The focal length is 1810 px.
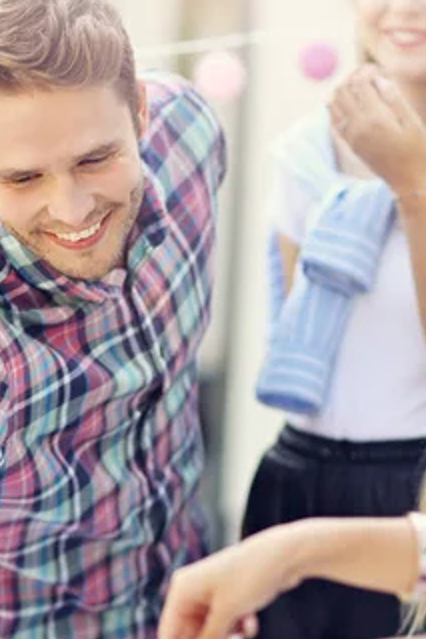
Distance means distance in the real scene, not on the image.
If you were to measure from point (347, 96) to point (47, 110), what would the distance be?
670 millimetres

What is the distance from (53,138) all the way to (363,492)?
833 millimetres

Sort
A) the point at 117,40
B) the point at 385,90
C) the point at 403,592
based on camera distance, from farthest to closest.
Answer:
the point at 385,90
the point at 117,40
the point at 403,592

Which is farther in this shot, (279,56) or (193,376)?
(279,56)

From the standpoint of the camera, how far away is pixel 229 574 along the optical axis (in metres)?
1.61

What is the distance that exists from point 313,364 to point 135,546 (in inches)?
15.8

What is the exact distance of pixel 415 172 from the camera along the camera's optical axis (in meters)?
2.56

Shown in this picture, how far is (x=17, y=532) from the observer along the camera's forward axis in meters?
2.42

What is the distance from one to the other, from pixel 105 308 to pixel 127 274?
79 mm

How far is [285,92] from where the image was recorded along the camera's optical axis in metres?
4.74

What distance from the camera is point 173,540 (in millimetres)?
2629

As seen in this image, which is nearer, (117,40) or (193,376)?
(117,40)

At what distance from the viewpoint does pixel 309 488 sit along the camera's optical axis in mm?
2709

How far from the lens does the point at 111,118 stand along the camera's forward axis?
2168 mm

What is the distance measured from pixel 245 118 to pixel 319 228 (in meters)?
2.30

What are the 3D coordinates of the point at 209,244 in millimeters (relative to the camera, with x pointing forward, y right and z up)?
(2704, -6, 111)

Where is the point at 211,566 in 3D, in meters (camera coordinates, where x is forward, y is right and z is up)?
(1.61, 0.00, -0.22)

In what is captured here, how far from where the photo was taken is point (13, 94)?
2.10 meters

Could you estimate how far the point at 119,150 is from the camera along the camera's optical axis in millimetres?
2188

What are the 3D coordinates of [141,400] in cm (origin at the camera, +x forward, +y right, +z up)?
(249, -10, -11)

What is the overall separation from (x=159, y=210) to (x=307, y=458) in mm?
482

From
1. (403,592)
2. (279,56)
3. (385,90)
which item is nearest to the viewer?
(403,592)
